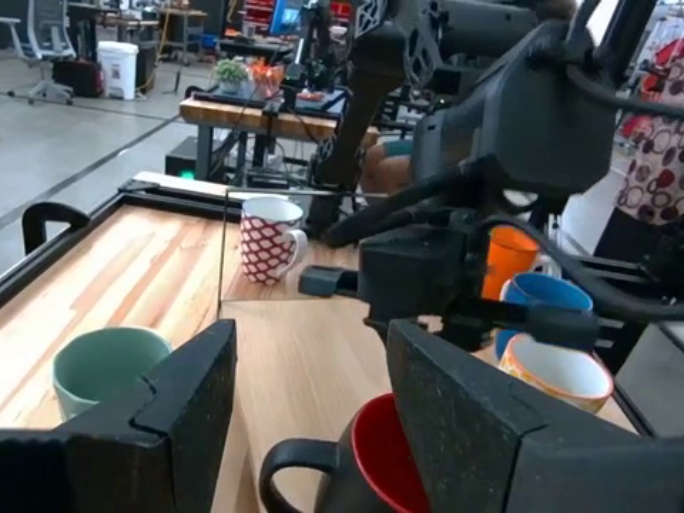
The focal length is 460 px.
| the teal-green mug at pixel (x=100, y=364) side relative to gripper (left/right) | left |
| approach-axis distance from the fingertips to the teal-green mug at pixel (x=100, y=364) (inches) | 9.2 |
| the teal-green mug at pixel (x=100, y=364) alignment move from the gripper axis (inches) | left: 6.2, down: 6.2 |
